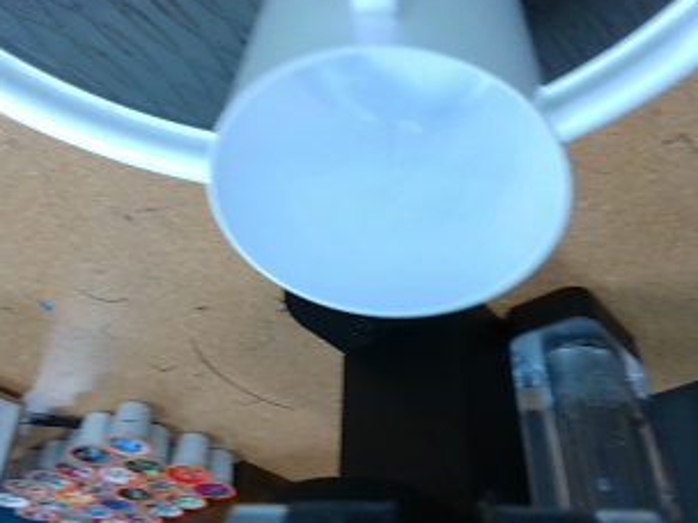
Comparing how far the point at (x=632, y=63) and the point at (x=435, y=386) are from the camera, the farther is the point at (x=435, y=386).
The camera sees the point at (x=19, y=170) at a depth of 50.4 cm.
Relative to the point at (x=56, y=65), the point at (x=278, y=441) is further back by 60.7 cm.
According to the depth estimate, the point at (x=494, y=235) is 16.7 cm from the camera.
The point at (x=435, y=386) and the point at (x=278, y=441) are 35.7 cm apart.
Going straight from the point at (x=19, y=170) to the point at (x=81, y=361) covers 26.1 cm.
